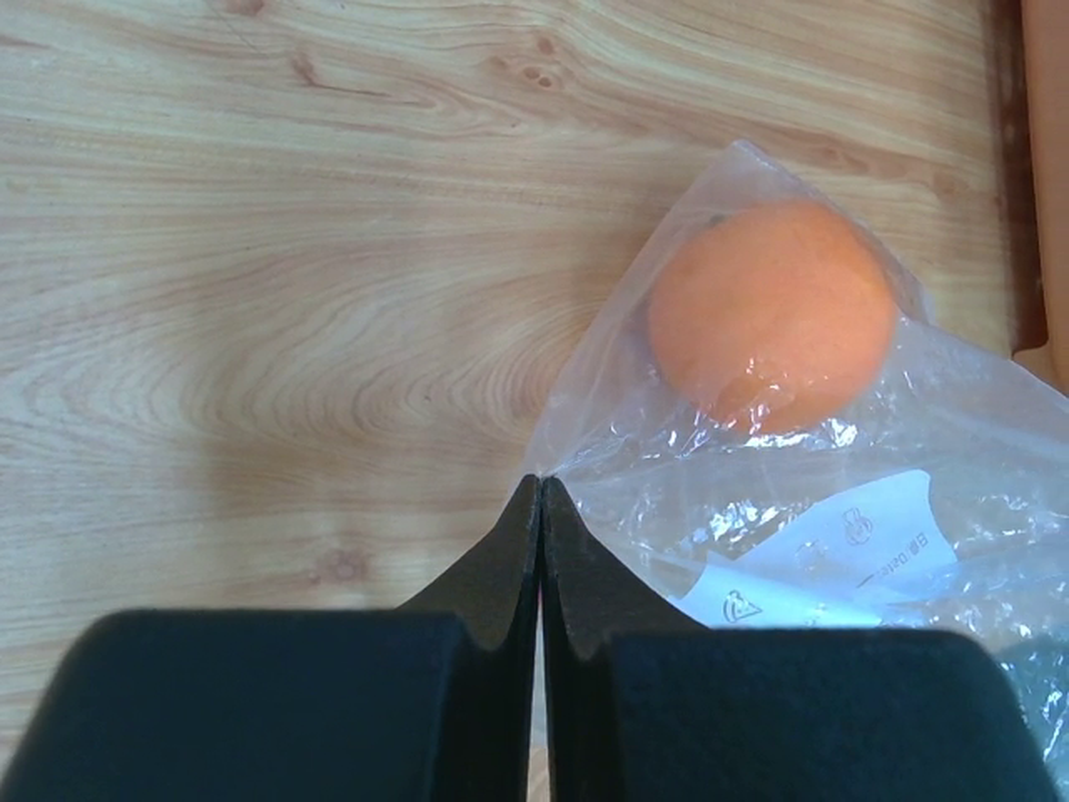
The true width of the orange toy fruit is seventy-three millimetres.
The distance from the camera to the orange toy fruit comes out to one hundred ninety-two millimetres.
